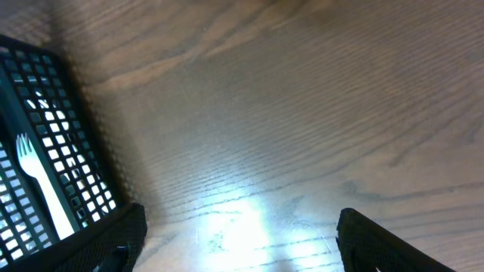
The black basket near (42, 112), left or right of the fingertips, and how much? 18.4 cm left or so.
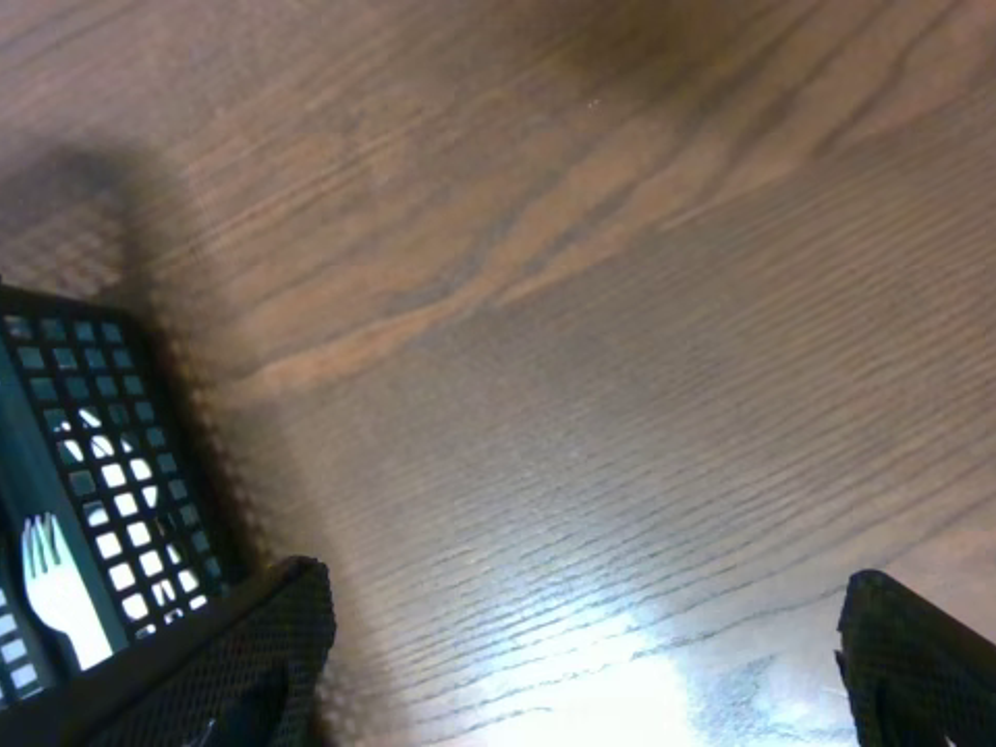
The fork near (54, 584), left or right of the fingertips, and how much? 23.9 cm left or so.
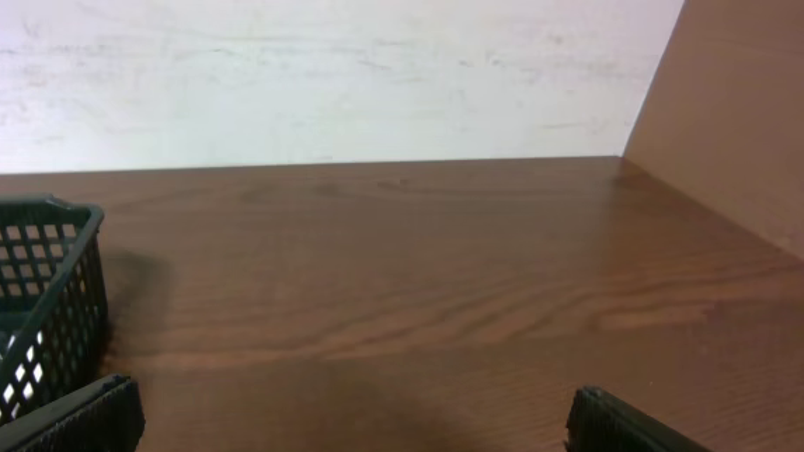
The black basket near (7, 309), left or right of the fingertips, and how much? 25.7 cm left or so.
